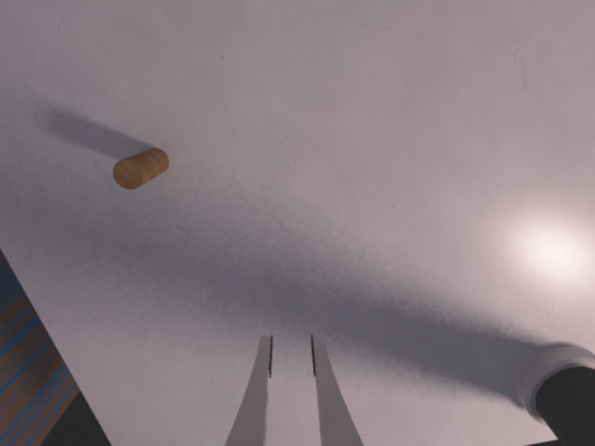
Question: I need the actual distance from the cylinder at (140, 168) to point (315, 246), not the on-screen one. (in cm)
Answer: 16.1 cm.

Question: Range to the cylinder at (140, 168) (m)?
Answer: 0.260 m.

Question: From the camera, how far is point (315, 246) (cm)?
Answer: 34.1 cm.

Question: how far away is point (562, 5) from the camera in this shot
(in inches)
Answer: 10.9 in.

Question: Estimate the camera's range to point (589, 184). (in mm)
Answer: 322 mm.

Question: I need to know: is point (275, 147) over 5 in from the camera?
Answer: Yes.

